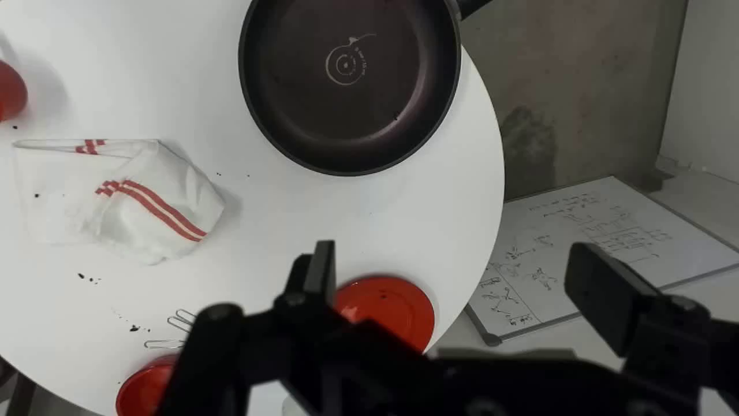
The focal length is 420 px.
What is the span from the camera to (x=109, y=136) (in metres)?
0.586

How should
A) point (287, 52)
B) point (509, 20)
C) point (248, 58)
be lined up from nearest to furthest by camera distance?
point (248, 58) → point (287, 52) → point (509, 20)

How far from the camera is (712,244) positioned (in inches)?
51.60

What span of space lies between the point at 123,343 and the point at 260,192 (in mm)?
360

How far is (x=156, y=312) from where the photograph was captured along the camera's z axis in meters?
0.714

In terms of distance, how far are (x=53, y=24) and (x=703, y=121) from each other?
1936 mm

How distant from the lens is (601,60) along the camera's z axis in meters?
1.545

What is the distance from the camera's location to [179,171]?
1.971ft

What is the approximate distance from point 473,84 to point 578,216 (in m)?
1.091

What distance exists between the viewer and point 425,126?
0.659 m

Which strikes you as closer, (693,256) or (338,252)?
(338,252)

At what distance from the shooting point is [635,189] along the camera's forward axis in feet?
5.402

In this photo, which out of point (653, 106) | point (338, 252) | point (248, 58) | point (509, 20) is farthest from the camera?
point (653, 106)

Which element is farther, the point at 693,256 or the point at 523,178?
the point at 523,178

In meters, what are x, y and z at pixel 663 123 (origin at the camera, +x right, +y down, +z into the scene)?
(1.198, -0.347, 1.729)

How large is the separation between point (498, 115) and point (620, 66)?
0.500m

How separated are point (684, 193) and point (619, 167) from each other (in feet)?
0.842

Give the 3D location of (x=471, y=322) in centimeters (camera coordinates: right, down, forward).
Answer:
(29.9, 33.2, 124.2)

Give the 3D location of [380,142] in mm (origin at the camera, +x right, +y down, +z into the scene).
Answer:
(17, -107, 679)

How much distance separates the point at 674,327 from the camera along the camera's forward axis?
10.0 centimetres

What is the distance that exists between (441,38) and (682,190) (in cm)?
147.2

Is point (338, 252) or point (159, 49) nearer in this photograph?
point (159, 49)

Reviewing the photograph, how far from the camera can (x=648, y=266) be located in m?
1.281
